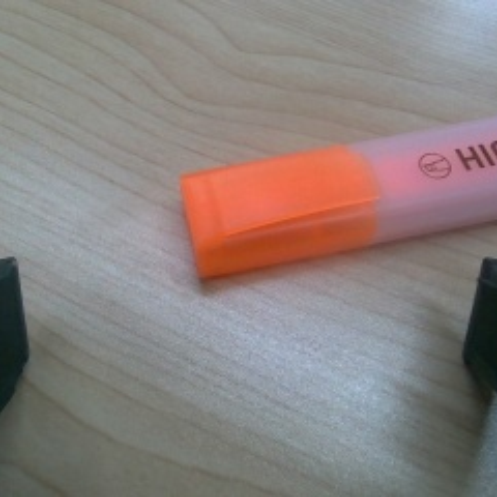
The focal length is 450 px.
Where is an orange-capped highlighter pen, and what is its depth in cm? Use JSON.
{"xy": [307, 203], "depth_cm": 9.6}
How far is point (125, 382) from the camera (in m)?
0.093
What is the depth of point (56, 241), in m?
0.108
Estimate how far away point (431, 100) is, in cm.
12.8
